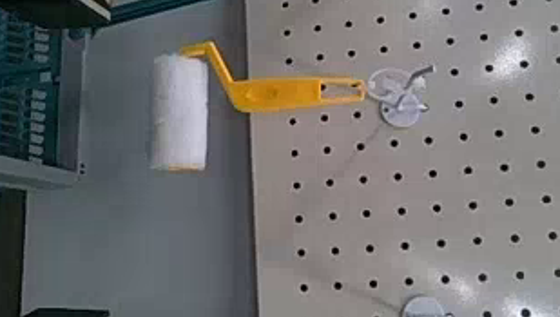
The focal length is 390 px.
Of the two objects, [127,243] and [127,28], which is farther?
[127,28]

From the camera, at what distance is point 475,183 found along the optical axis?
315 millimetres

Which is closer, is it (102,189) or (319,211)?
(319,211)

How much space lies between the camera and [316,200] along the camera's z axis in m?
0.338

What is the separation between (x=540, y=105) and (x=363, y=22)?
0.552 ft

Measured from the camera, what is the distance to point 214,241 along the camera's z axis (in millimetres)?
377

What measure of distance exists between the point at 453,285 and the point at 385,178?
0.335 ft

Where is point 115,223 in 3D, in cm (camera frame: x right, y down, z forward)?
(-16.5, 6.6, 40.1)

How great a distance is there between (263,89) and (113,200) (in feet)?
0.734

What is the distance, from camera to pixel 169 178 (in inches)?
15.69

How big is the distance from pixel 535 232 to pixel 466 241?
0.054 meters

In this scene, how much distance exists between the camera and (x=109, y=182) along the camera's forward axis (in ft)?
1.349

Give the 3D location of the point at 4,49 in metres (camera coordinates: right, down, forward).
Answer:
(-0.223, -0.088, 0.330)

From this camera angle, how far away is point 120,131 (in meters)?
0.419

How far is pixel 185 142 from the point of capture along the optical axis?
27.7 cm

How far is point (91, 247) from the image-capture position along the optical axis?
402 millimetres

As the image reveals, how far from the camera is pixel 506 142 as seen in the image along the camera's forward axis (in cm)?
31.6

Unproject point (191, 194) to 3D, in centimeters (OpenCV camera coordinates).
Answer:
(-8.7, 3.6, 39.1)

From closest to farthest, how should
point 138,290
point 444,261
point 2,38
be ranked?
point 444,261 < point 2,38 < point 138,290

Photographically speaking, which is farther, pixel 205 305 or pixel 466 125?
pixel 205 305

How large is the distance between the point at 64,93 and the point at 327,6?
23.6 centimetres

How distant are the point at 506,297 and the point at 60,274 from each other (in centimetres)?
41.4

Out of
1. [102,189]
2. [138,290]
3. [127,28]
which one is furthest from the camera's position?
[127,28]
